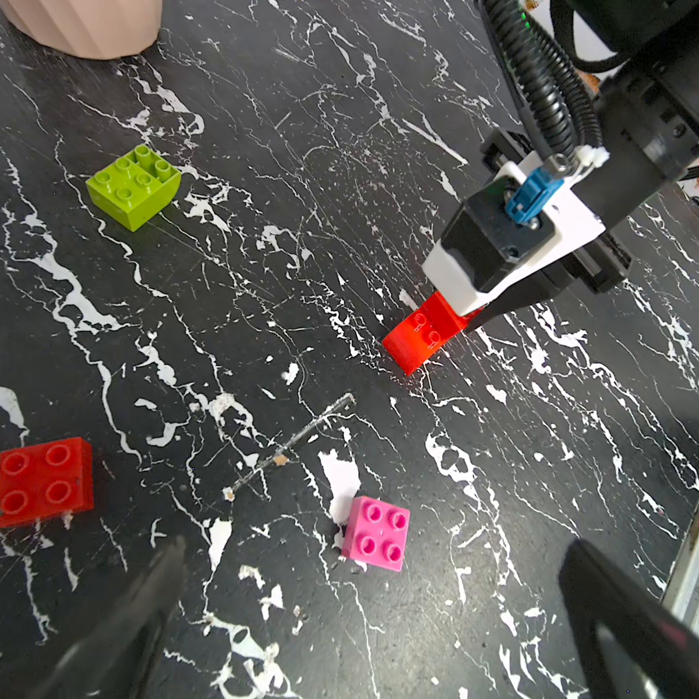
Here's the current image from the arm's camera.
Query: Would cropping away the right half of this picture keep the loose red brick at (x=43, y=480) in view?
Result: yes
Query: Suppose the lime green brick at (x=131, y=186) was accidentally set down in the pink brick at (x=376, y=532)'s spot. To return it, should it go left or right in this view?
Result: left
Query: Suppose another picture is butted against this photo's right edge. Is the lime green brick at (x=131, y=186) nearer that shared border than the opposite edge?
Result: no
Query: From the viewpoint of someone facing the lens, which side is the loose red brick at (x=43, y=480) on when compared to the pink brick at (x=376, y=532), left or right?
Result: right
